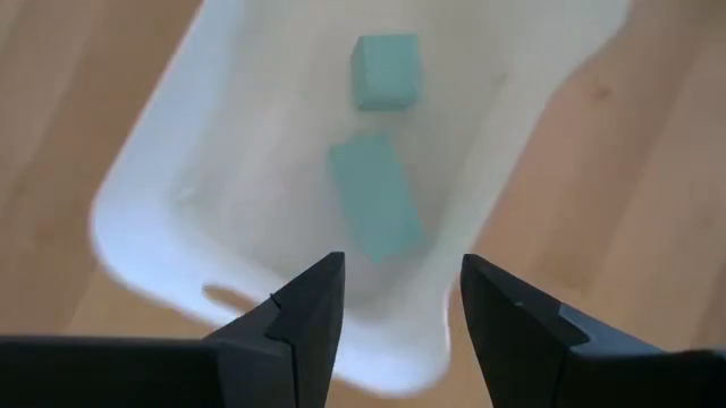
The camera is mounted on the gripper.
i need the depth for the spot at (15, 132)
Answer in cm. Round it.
19

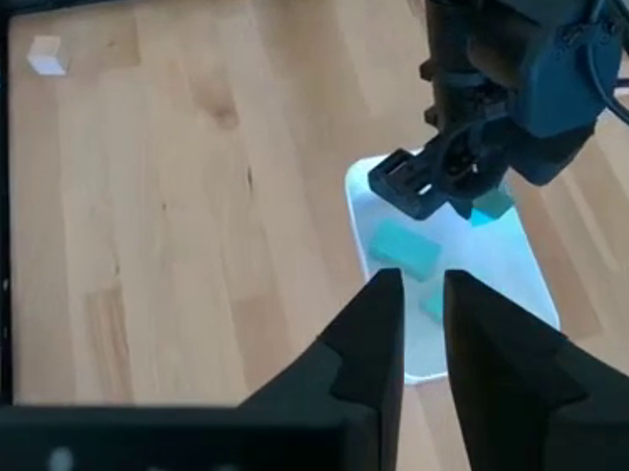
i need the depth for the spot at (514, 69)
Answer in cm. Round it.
27

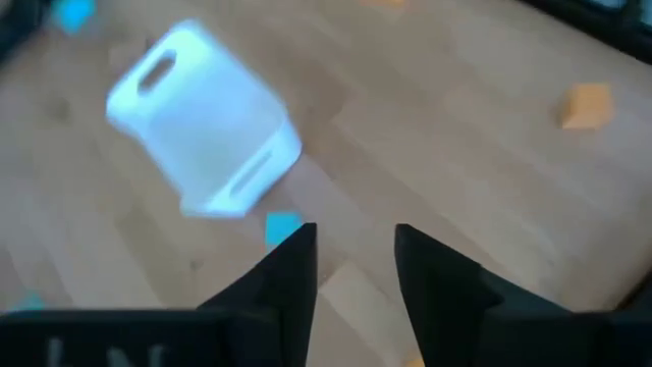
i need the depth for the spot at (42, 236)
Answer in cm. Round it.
45

